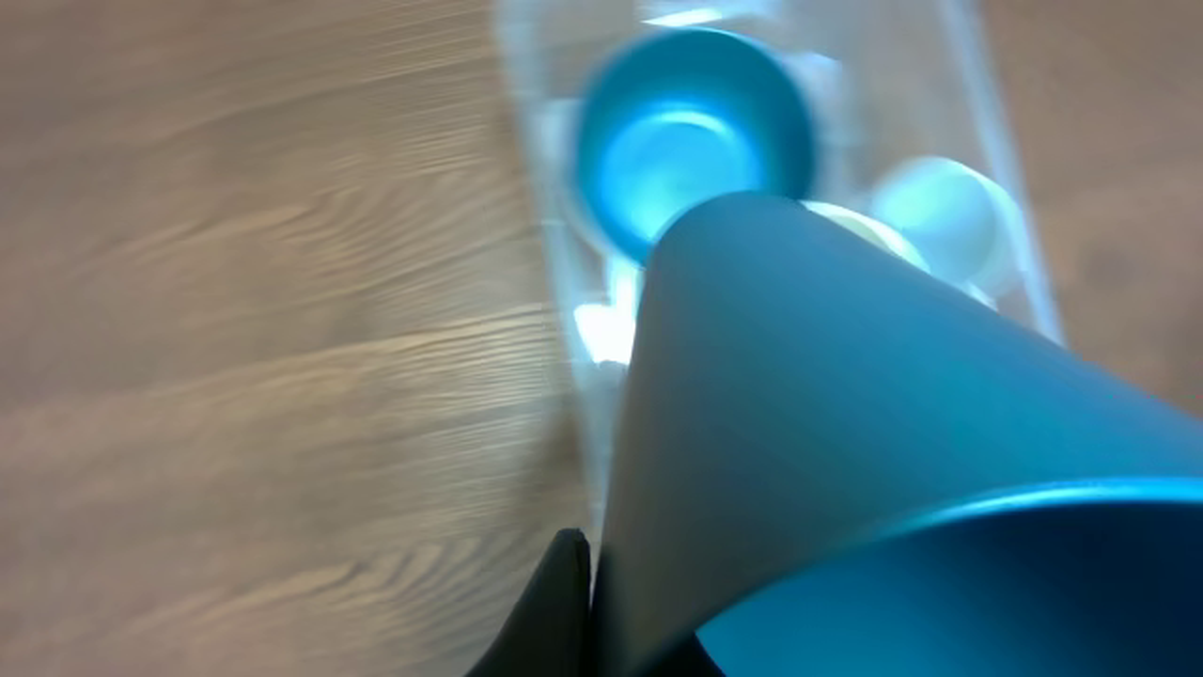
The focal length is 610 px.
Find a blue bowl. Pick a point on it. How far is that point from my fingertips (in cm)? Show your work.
Where the fingertips would meet: pixel (598, 557), depth ≈ 9.5 cm
Blue bowl: pixel (696, 132), depth ≈ 46.2 cm
Forward = object depth - fingertip depth = 46.2 - 9.5 = 36.7 cm
Right of the fingertips ≈ 7.0 cm
Down from the fingertips ≈ -19.1 cm
Total distance = √(forward² + right² + down²) = √(36.7² + 7.0² + (-19.1)²) = 42.0 cm
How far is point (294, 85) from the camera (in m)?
0.493
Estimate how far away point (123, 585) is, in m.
0.448
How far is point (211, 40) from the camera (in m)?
0.495
